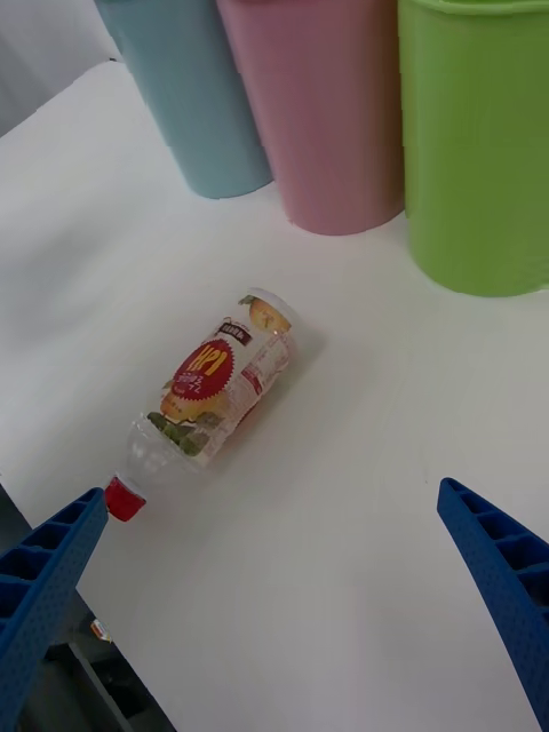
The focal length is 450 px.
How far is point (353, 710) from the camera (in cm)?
27.1
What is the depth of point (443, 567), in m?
0.30
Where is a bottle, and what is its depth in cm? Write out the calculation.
Location: (228, 374)
Endpoints: (113, 515), (284, 303)
Apparent span = √((284 − 113)² + (515 − 303)²) = 272 px
Physical span ≈ 20.8 cm
Depth = focal length × physical span / apparent span = 450 × 20.8 / 272 = 34.4 cm
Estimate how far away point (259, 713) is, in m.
0.28
